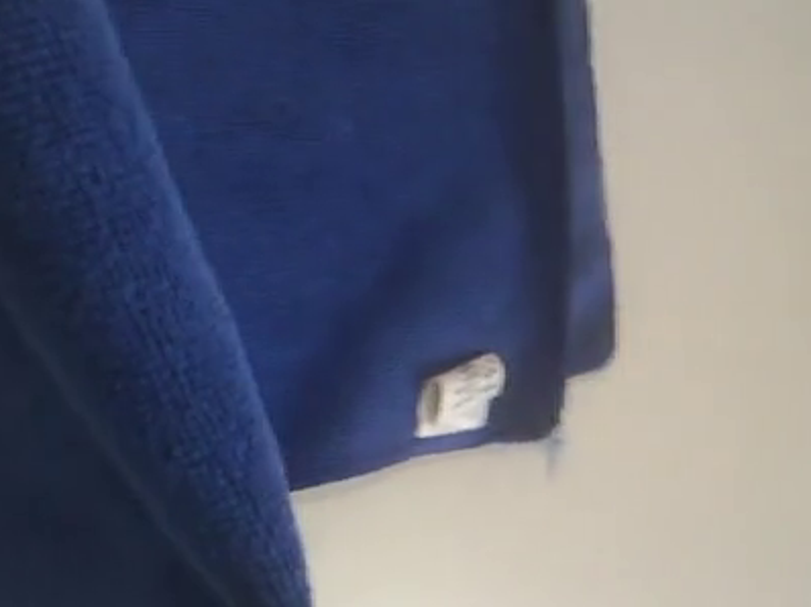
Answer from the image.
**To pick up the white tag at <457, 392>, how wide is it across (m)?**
0.018 m

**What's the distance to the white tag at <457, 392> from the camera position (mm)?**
278 mm

